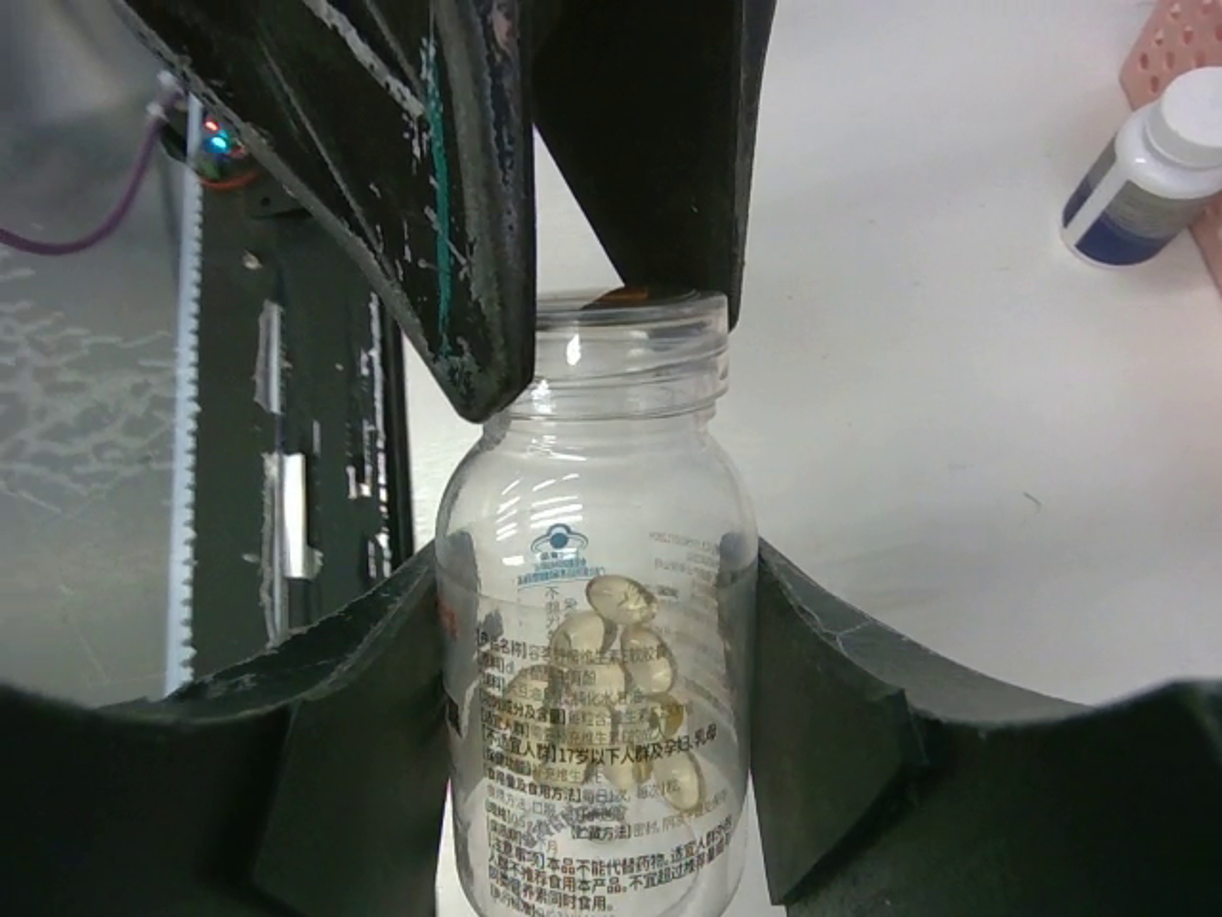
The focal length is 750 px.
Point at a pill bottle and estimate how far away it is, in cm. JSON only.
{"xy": [1156, 176], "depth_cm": 31.3}
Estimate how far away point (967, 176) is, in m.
0.40
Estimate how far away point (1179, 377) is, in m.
0.35
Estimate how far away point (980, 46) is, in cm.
41.8
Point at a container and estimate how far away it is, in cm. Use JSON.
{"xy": [600, 545], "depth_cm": 9.9}
